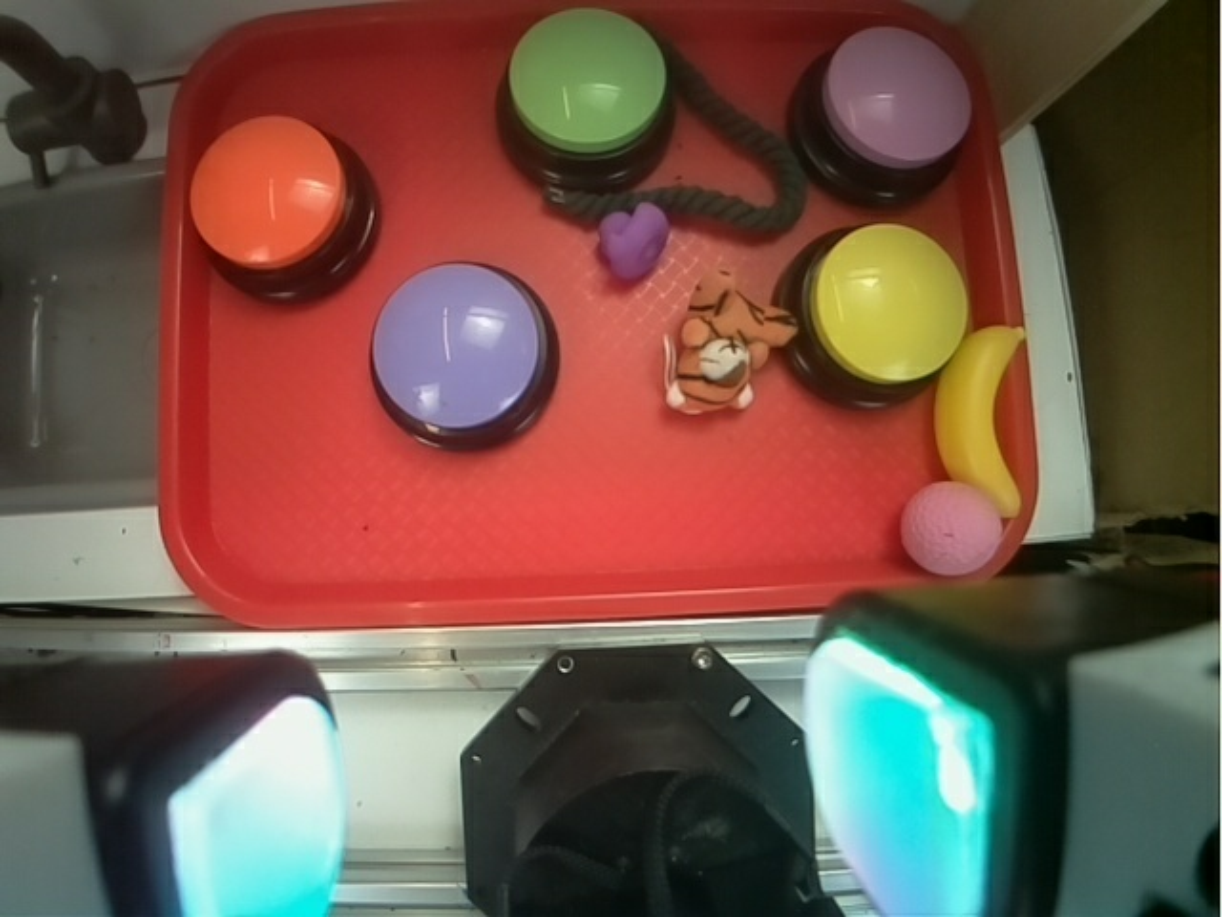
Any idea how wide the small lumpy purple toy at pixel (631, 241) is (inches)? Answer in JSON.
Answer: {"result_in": 1.3}
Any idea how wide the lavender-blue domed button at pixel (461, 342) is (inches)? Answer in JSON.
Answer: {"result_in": 3.2}
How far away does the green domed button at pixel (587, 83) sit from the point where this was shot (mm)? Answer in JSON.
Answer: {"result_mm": 276}
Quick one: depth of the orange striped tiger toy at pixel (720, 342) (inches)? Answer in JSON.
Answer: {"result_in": 10.7}
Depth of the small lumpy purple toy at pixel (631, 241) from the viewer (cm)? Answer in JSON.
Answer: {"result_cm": 27.6}
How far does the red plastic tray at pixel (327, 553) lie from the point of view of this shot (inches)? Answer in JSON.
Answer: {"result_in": 11.6}
